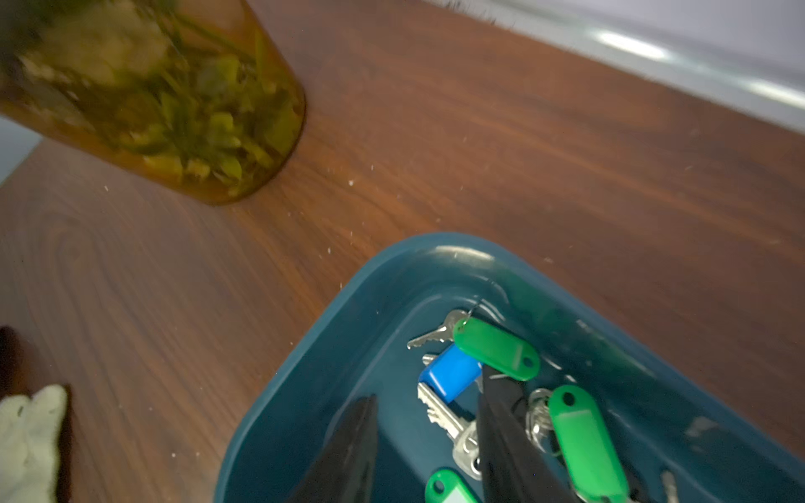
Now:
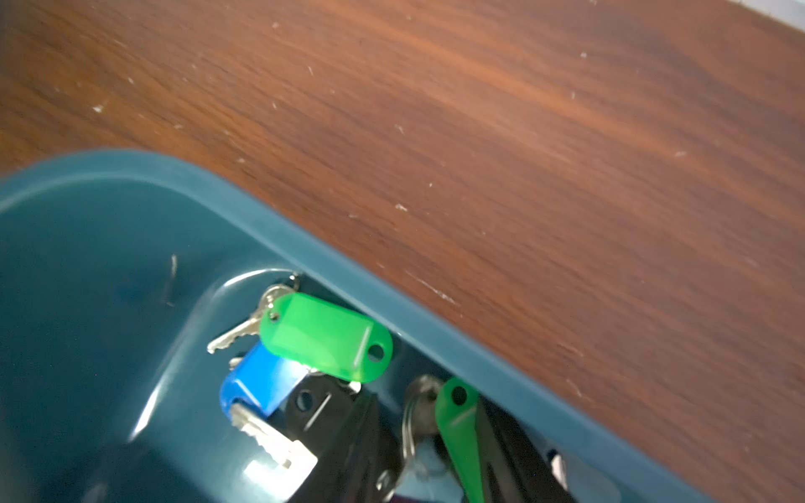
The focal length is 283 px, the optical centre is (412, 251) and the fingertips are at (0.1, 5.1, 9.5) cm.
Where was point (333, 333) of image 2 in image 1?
[499, 346]
